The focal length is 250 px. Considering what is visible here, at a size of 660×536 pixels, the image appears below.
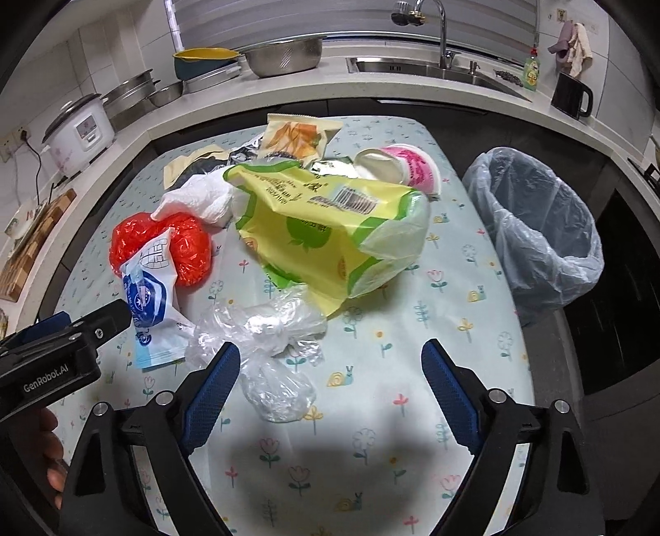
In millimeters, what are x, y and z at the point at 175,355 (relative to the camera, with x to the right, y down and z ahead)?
(-138, 69, 188)

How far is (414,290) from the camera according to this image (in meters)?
0.21

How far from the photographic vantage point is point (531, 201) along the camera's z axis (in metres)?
0.36

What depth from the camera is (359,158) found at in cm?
23.7

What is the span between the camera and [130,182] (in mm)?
451

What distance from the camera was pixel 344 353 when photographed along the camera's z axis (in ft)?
0.62

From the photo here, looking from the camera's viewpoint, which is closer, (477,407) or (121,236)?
(477,407)

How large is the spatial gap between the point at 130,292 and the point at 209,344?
9.7 cm

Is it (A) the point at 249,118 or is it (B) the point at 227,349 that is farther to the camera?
(A) the point at 249,118

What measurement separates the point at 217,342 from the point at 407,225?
0.478 ft

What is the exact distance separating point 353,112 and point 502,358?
0.57 m

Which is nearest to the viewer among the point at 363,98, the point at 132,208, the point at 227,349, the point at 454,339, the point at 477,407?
the point at 477,407

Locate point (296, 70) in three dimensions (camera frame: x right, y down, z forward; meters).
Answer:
(-0.102, -0.599, 0.556)

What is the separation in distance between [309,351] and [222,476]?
4.92 inches

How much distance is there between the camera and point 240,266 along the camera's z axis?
0.25 m

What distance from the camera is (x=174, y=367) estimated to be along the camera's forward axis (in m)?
0.19

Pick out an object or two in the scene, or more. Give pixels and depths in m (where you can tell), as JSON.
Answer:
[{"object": "lined bin", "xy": [536, 231]}, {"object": "yellow bag", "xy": [322, 239], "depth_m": 0.203}]

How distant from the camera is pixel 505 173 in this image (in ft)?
1.15
